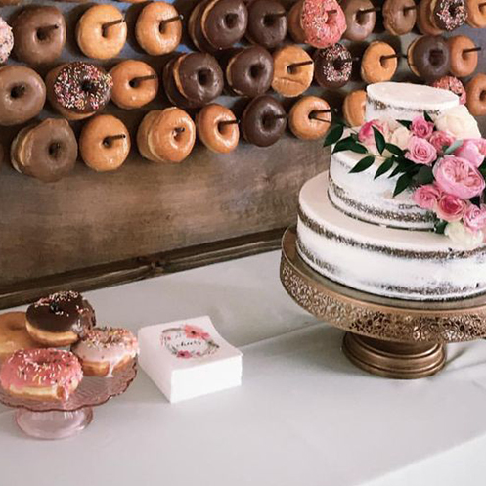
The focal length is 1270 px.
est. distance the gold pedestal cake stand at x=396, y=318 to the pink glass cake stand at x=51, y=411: 1.3 ft
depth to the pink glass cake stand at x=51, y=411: 4.6 ft
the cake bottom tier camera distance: 5.0 ft
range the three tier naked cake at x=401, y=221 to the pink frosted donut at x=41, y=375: 1.5 ft
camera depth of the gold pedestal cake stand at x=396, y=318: 4.9 ft
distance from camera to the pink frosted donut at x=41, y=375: 4.6 ft
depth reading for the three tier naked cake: 5.0 ft
